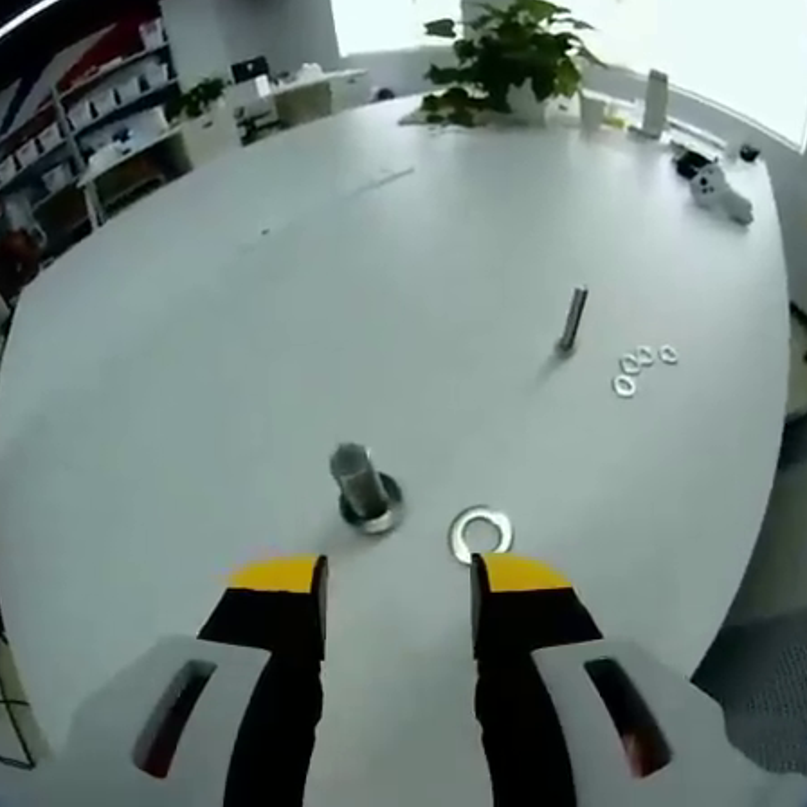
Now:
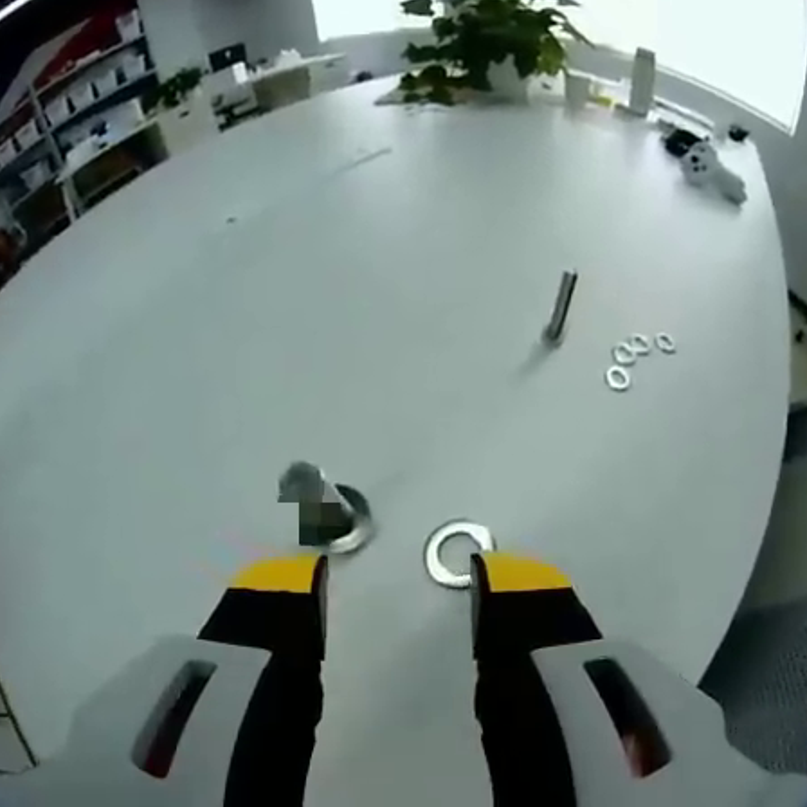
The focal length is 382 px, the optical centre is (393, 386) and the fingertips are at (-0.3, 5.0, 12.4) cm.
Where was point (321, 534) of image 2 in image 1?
[362, 511]
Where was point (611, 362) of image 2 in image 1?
[619, 372]
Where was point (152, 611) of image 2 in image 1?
[171, 601]
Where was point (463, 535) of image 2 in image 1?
[484, 520]
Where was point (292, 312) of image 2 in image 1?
[322, 321]
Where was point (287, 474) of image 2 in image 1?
[336, 454]
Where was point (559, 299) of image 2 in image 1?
[570, 314]
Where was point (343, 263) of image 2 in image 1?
[369, 277]
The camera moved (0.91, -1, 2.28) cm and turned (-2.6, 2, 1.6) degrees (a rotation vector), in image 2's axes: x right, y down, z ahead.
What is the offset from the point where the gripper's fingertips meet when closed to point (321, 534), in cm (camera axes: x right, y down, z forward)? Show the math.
Match in image 1: (362, 511)
Lens distortion: too large to triangulate
Estimated depth ≈ 17.3 cm
Right of the camera ≈ -3.5 cm
Down from the camera ≈ 7.1 cm
From the fingertips = (right, down, depth) - fingertips = (-3.5, 7.1, 17.3) - (-0.3, 5.0, 12.4) = (-3.2, 2.1, 4.9) cm
Would closing now pinch that exact spot? no
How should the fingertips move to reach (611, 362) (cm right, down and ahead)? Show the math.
Match in image 1: (619, 372)
Lens distortion: noticeable, but triangulation still works here
Corrected for the turn = (619, 372) rotated by (2.6, -2, -1.6) degrees = (601, 349)
Parallax in y = 349 - 362 = -13 px
Pixels from centre = 349 - 386 = -37 px
Depth = (focal length * move down - pixels from centre * move ahead) / parallax = (382 * (-1) - (-37) * 2.28) / (-13) = (-382 - (-84.36)) / (-13) = -297.64 / (-13) = 22.9 cm
Right of the camera ≈ 14.8 cm
Down from the camera ≈ -1.6 cm
From the fingertips = (right, down, depth) - fingertips = (14.8, -1.6, 22.9) - (-0.3, 5.0, 12.4) = (15.1, -6.6, 10.5) cm
Would closing now pinch that exact spot? no
